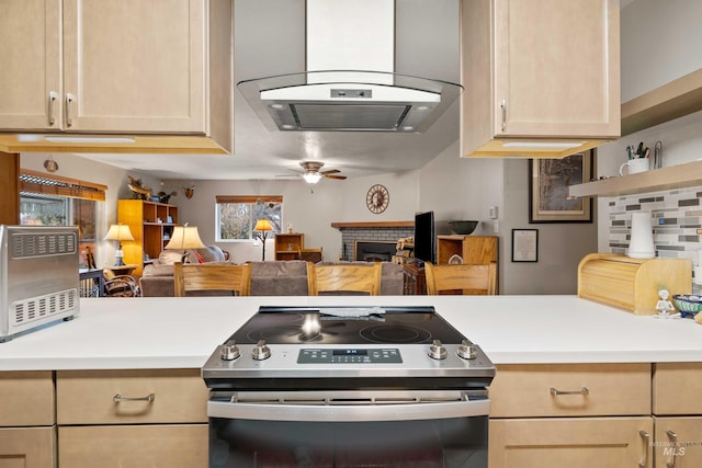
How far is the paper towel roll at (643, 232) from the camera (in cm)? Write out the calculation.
Edges: (641, 211), (641, 258)
True size ≈ 19.0 cm
Size in pixels = 258 − 211 = 47 px
Focal length ≈ 370 px
Depth = focal length × true size / size in pixels = 370 × 19.0 / 47 = 149.6 cm
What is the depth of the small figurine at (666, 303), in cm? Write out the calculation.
Edges: (661, 288), (667, 317)
True size ≈ 10.5 cm
Size in pixels = √((667 − 661)² + (317 − 288)²) = 30 px
Depth = focal length × true size / size in pixels = 370 × 10.5 / 30 = 129.5 cm
